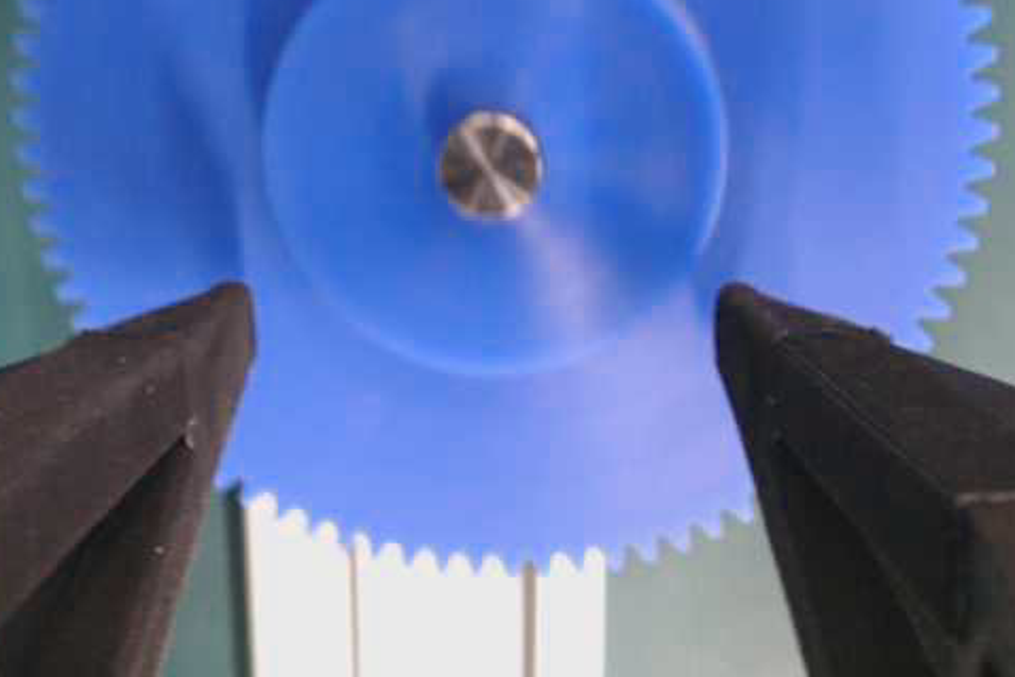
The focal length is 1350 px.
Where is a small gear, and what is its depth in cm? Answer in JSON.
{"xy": [497, 145], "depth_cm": 15.3}
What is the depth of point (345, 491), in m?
0.187
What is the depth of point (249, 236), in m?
0.177
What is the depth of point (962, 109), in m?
0.172
